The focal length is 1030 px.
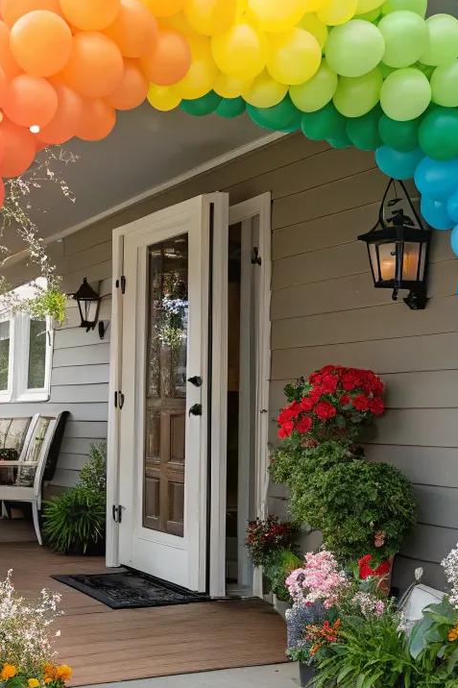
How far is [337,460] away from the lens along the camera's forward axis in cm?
429

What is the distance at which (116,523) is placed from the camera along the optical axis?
6.52m

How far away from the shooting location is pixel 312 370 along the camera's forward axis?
5.17 metres

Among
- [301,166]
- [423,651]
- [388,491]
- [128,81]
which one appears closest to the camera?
[128,81]

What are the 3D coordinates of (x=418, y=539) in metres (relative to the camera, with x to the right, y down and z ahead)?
(0.81, 0.83, 4.37)

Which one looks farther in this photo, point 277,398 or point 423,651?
point 277,398

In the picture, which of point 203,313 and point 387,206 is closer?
point 387,206

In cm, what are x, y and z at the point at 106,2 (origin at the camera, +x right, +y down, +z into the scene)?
(-31, -87, 260)

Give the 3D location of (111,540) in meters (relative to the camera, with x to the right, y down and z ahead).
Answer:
(-0.75, 1.26, 6.55)

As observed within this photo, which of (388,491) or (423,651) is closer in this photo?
(423,651)

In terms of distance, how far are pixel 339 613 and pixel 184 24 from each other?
212 cm

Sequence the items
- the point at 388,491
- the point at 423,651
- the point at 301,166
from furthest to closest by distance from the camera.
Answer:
1. the point at 301,166
2. the point at 388,491
3. the point at 423,651

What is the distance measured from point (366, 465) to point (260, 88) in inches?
71.9

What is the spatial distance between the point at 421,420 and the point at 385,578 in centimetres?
68

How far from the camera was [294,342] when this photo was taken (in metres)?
5.33

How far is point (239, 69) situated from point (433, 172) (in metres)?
0.79

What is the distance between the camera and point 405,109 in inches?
120

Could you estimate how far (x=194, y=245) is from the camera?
572 centimetres

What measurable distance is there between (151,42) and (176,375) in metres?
3.41

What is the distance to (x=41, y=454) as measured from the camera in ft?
26.1

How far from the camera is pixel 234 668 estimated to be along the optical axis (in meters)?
4.05

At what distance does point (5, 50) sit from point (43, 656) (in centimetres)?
157

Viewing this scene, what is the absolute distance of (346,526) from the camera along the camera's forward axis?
412cm
